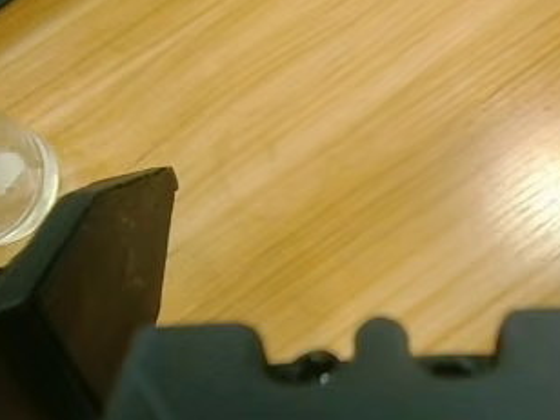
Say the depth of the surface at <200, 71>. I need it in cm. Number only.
29.2
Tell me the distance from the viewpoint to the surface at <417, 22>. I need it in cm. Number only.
28.0
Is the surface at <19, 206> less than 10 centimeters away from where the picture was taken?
Nope.
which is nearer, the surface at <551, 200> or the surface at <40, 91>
surface at <551, 200>
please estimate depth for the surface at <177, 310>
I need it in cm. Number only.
28.0
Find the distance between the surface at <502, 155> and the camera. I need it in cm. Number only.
26.7
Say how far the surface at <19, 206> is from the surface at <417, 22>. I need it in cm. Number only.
21.6
